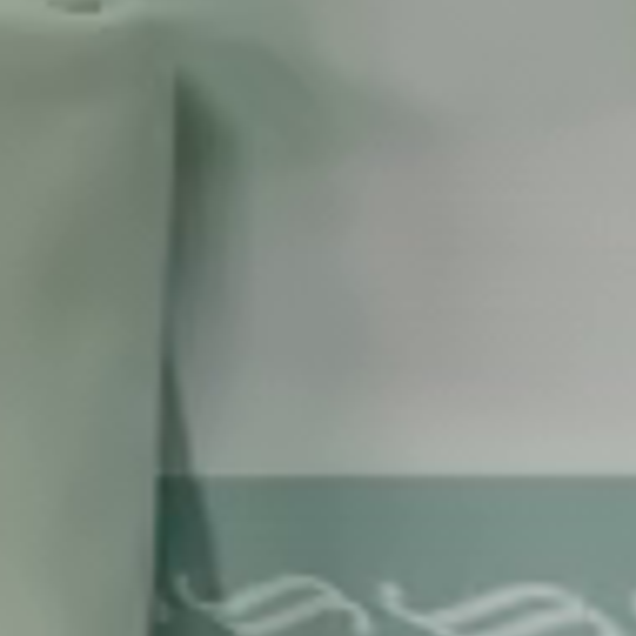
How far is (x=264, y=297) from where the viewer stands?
215mm

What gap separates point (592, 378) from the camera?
0.196m

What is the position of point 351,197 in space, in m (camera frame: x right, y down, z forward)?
(0.004, -0.015, 0.205)

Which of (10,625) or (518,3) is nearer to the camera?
(518,3)

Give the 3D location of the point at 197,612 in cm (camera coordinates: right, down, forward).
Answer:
(-1.9, 4.6, 23.7)

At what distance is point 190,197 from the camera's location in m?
0.215

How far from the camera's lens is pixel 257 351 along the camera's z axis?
0.218 metres

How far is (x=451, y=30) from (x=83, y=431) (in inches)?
3.15

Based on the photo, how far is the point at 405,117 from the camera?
19.8 cm

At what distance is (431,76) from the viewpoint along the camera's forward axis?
0.195 meters

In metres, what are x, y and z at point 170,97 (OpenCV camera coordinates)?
(-0.020, -0.029, 0.209)

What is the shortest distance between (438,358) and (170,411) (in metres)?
0.045

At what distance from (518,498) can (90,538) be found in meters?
0.068

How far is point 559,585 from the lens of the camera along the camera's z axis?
206mm

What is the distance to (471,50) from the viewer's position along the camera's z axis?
7.57 inches

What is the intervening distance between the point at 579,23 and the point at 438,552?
0.236 feet

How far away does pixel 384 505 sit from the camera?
21.5 cm

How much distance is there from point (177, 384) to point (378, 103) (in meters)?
0.053

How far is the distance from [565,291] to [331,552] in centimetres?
5.3
